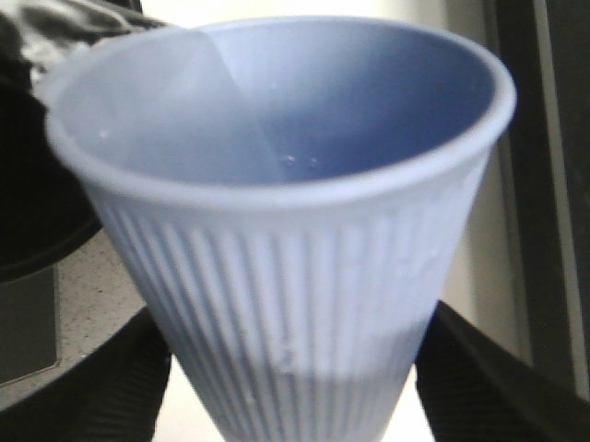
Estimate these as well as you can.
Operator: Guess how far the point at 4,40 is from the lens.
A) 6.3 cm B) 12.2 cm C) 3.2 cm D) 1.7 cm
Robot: B) 12.2 cm
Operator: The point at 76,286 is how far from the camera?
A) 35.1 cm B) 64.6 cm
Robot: A) 35.1 cm
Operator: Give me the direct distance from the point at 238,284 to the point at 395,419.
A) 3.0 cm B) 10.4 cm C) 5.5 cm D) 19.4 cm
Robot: C) 5.5 cm
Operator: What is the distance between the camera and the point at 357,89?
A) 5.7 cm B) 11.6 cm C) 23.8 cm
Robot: B) 11.6 cm
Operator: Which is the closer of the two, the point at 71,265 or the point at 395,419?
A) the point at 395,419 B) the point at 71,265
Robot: A) the point at 395,419
